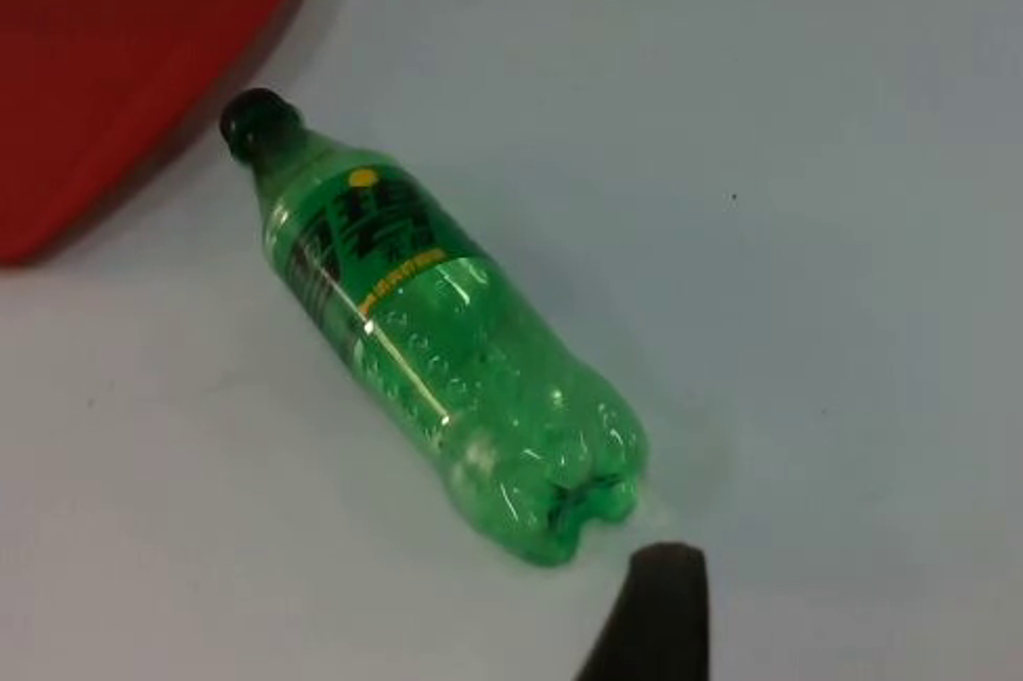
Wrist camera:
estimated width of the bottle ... 62 mm
